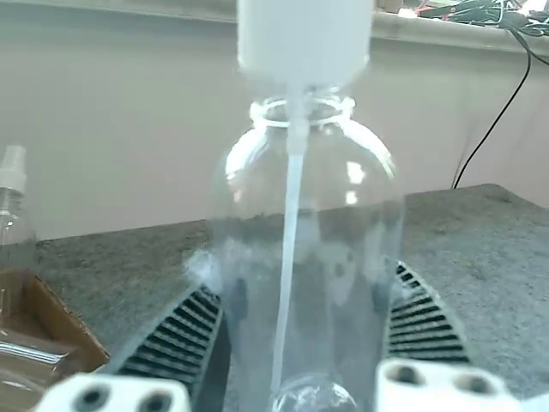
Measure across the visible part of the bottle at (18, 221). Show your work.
True size ≈ 12.3 cm
Edge pixels: (18, 146), (18, 307)
Apparent size = 307 − 146 = 161 px
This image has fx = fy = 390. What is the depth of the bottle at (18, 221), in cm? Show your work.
Distance from the camera = focal length × true size / apparent size = 390 × 12.3 / 161 = 29.8 cm
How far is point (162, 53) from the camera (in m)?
0.40
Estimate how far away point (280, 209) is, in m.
0.09
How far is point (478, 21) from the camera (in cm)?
56.8
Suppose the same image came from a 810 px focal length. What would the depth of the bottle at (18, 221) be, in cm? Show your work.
Distance from the camera = focal length × true size / apparent size = 810 × 12.3 / 161 = 61.9 cm
